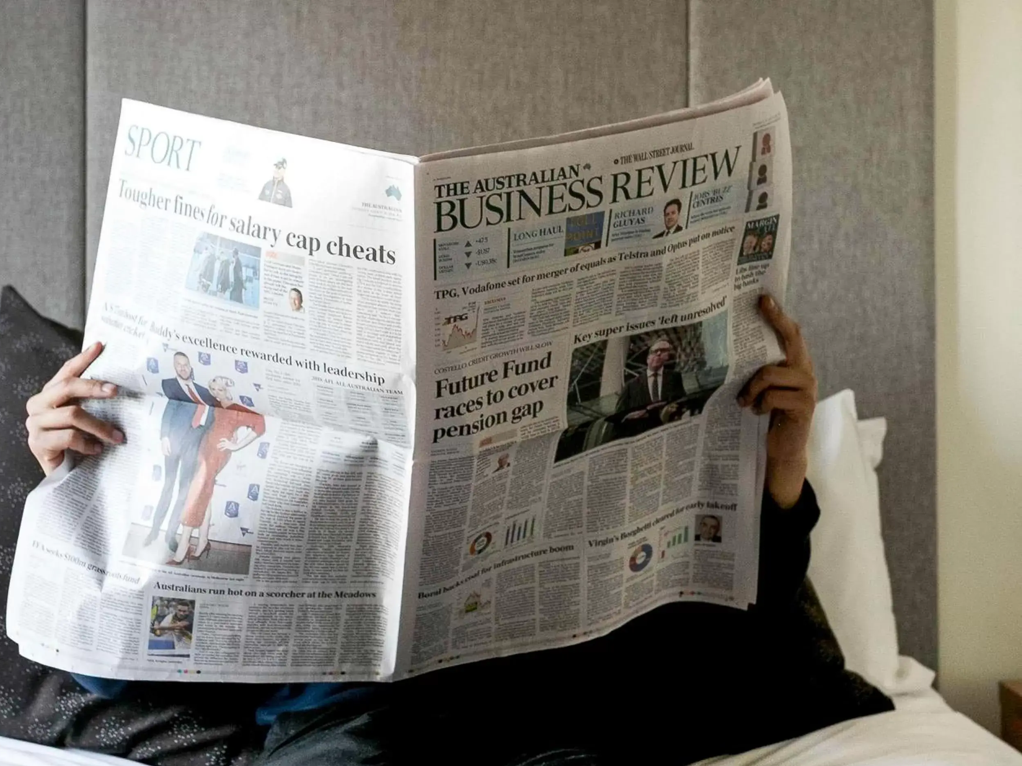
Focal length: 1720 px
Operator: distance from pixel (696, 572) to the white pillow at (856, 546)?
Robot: Approx. 0.50 meters.
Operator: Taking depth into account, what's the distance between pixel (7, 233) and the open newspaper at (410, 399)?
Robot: Approx. 1.03 meters.
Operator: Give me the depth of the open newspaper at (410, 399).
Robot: Approx. 1.66 meters.
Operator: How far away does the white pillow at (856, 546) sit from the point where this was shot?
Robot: Approx. 2.32 meters.
